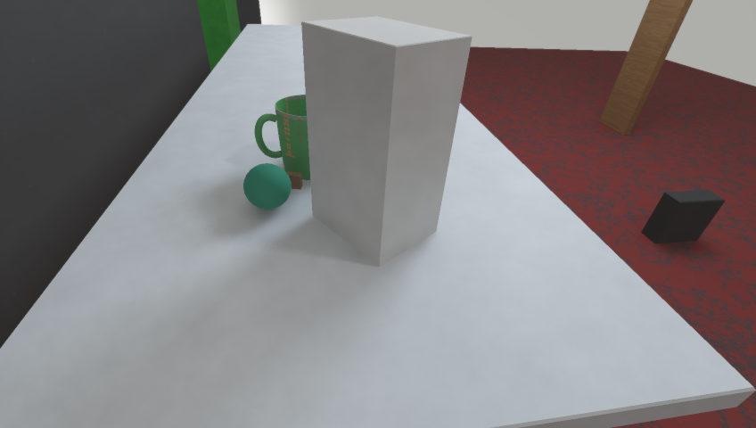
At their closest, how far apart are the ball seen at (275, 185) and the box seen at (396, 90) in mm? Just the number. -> 31
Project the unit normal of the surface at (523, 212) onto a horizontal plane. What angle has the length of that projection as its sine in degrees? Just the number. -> 0
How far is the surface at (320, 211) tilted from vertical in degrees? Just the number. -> 0
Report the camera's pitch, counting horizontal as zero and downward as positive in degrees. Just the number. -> 35
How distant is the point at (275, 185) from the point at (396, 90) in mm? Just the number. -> 208
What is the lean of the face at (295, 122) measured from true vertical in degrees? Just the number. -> 0
